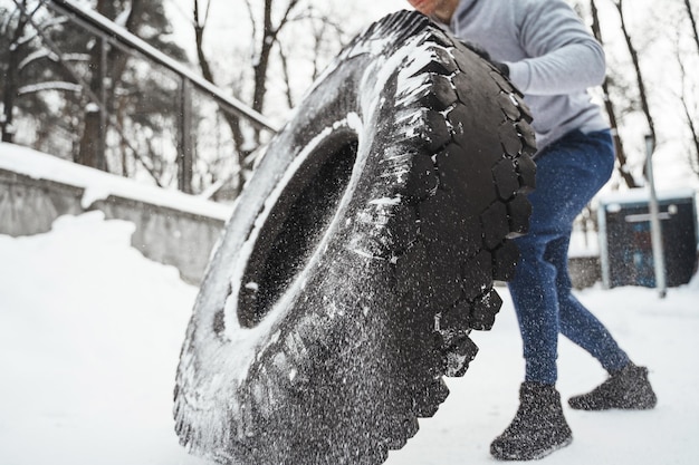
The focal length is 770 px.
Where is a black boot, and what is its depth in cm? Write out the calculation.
Location: (620, 391)
Edge pixels: (570, 404), (650, 385)
Apparent span = √((650 − 570)² + (404 − 385)²) = 82 px
Real span ≈ 31.6 cm
Distance from the camera = focal length × real span ÷ apparent span = 770 × 31.6 ÷ 82 = 296.7 cm
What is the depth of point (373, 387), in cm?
216.4
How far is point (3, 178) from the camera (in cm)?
386.5
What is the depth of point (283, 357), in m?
2.237
